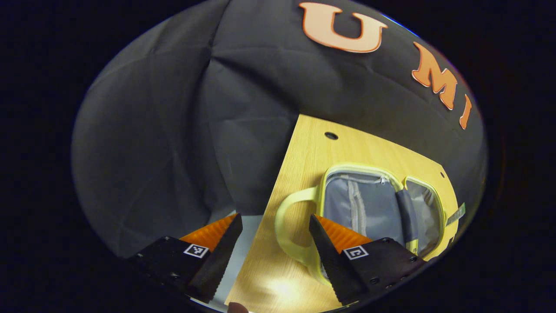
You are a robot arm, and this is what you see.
<question>How far back from the point at (328, 240) is the point at (260, 244) along the optical axis?</question>
<answer>0.083 m</answer>
<question>which of the point at (302, 172) and the bench seen at (312, 152) does the camera see from farther away</question>
<answer>the bench seen at (312, 152)</answer>
<question>I'd like to know which is nearer the camera: the point at (276, 144) or the point at (331, 233).</question>
<answer>the point at (331, 233)</answer>
<question>Guess how far the point at (366, 122) is from the lens.</question>
<answer>0.528 m</answer>
<question>How far from the camera would you say the point at (292, 118) is?</question>
<answer>0.597 m</answer>
<question>how far away is the bench seen at (312, 152) from the point at (292, 118)</question>
<answer>0.283 m</answer>
<question>how far the point at (302, 172) from the point at (328, 240)</question>
<answer>0.231 m</answer>
